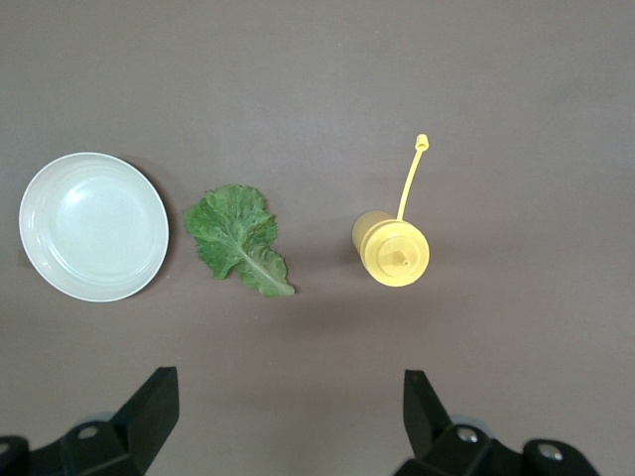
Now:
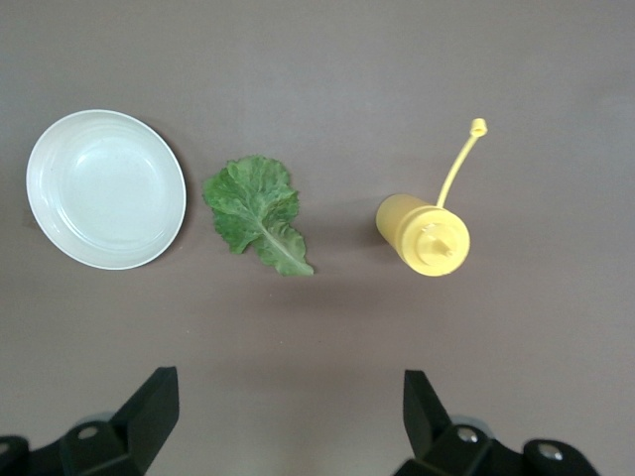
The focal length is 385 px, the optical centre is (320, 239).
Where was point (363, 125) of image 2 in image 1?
[332, 148]
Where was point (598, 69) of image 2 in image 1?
[550, 80]
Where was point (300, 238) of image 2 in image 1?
[280, 260]
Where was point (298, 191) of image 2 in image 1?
[274, 215]
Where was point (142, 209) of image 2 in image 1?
[128, 242]
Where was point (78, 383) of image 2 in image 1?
[75, 416]
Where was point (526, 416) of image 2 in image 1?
[521, 424]
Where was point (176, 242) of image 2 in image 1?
[162, 271]
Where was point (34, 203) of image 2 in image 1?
[27, 243]
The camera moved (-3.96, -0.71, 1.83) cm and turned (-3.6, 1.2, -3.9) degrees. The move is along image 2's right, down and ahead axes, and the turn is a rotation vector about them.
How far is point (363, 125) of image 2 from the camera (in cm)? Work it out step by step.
In image 1: (332, 148)
Lens distortion: small
Corrected for the turn = (332, 148) rotated by (3.6, -1.2, 3.9) degrees = (331, 123)
Parallax in x = 331 - 363 = -32 px
Pixels from centre = 331 - 320 = 11 px
Depth = (focal length * move right - pixels from centre * move ahead) / parallax = (385 * (-3.96) - 11 * 1.83) / (-32) = (-1524.6 - 20.13) / (-32) = -1544.73 / (-32) = 48.3 cm
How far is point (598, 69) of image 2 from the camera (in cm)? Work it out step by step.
In image 1: (550, 80)
Lens distortion: small
Corrected for the turn = (550, 80) rotated by (3.6, -1.2, 3.9) degrees = (556, 69)
Parallax in x = 556 - 598 = -42 px
Pixels from centre = 556 - 320 = 236 px
Depth = (focal length * move right - pixels from centre * move ahead) / parallax = (385 * (-3.96) - 236 * 1.83) / (-42) = (-1524.6 - 431.88) / (-42) = -1956.48 / (-42) = 46.6 cm
